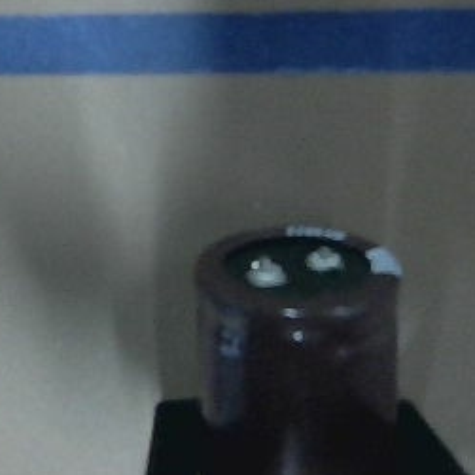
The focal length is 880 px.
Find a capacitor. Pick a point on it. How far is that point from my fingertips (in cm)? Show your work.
Where the fingertips would meet: at (286, 455), depth ≈ 16.0 cm
Capacitor: at (296, 307), depth ≈ 12.4 cm
Forward = object depth − fingertip depth = 12.4 − 16.0 = -3.6 cm
Right of the fingertips ≈ -0.1 cm
Down from the fingertips ≈ -3.4 cm
Straight-line distance = √(forward² + right² + down²) = √((-3.6)² + (-0.1)² + (-3.4)²) = 5.0 cm
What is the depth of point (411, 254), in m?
0.159
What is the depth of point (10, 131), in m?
0.162
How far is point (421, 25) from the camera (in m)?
0.147
